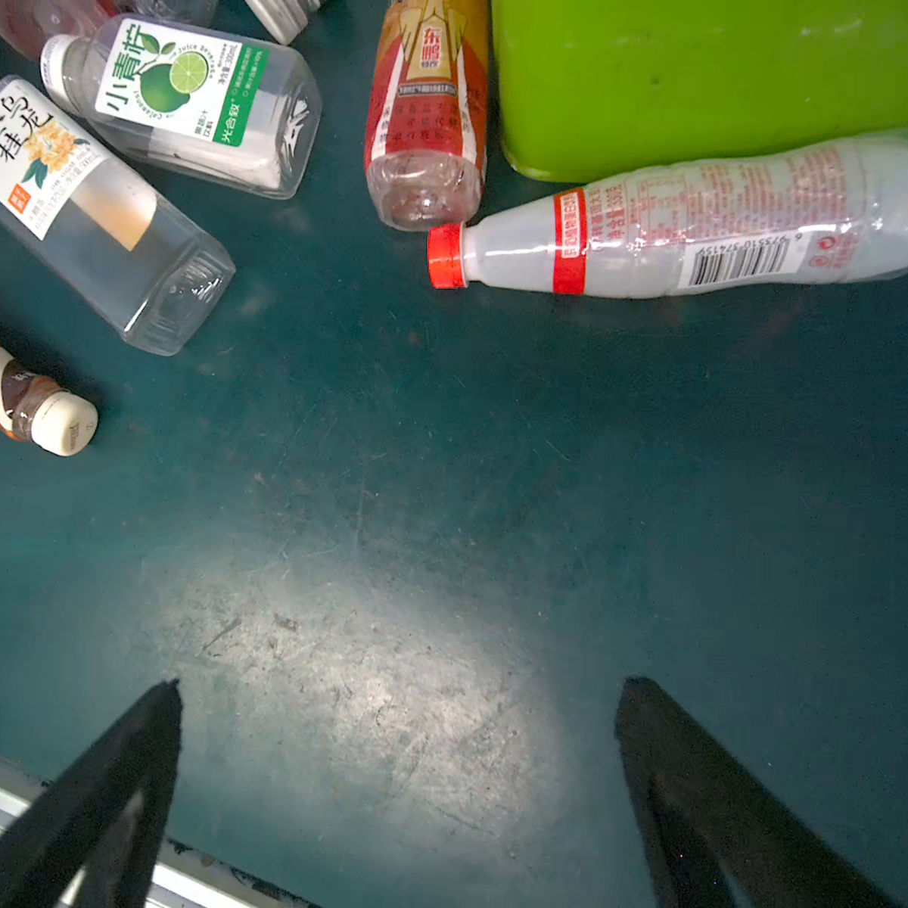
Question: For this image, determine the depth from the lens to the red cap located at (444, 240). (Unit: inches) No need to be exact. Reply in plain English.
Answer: The camera is 10 in from the red cap located at (444, 240).

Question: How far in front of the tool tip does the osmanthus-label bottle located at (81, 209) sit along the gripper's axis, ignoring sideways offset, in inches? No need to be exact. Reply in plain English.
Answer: Close to 9 in.

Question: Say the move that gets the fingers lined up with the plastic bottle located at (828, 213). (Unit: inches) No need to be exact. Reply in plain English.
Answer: Roughly 7 in right and 3 in up.

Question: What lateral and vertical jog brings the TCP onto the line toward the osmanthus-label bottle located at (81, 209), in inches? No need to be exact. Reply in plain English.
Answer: Slide 6 in left and 2 in up.

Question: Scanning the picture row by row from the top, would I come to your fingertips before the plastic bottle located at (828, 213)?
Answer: No.

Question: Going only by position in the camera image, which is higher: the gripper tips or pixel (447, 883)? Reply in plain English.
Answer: The gripper tips are higher in the camera image.

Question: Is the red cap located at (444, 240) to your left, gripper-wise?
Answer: no

